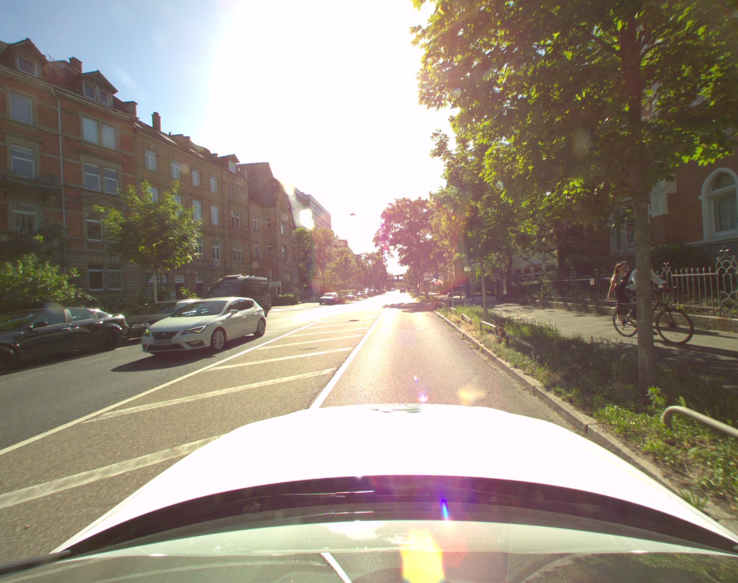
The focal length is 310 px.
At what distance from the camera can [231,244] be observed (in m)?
37.7

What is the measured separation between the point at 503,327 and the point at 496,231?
9.01 ft

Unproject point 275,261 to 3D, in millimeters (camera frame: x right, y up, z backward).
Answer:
(-12797, 4190, -44758)

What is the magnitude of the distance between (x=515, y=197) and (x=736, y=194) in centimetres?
1339

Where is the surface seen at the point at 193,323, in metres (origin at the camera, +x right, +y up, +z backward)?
(-4.56, -0.82, -8.60)

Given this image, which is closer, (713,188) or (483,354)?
(483,354)

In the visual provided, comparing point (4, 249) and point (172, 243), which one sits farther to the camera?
point (4, 249)

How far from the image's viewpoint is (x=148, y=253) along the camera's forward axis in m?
16.3

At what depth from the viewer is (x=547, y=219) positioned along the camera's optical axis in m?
4.95

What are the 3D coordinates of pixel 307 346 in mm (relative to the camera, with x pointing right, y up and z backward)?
(-1565, -1406, -8308)

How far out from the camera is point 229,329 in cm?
936

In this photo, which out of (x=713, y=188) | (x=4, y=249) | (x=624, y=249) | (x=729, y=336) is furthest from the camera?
(x=4, y=249)

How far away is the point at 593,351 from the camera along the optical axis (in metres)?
5.28

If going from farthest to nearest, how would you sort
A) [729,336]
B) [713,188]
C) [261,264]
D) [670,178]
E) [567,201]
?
[261,264] > [713,188] > [729,336] > [567,201] > [670,178]

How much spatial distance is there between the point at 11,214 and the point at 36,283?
13.1 m

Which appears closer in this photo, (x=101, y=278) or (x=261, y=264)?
(x=101, y=278)

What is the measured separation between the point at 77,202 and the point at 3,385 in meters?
25.2

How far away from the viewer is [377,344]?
8191mm

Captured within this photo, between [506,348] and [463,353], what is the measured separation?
3.75 ft

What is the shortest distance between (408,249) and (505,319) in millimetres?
23982

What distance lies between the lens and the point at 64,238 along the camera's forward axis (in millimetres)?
23761

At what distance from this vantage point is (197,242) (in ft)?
58.9

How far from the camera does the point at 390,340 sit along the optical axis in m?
8.66
